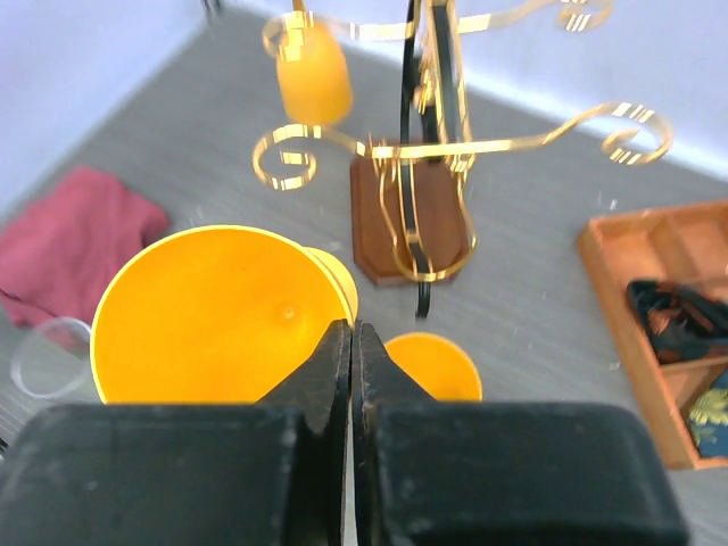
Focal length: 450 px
> Depth of the spot at pixel column 224, row 292 from the viewer (cm)?
Roughly 17.1 cm
> What is the depth value of the spot at pixel column 32, row 80 (cm)?
Roughly 62.2 cm
> camera to the spot at pixel column 162, row 73 distance pls
(Unit: cm)
Roughly 71.4 cm
> Estimate the distance between the camera and the spot at pixel column 234, row 208. (Unit: cm)
Roughly 58.8 cm
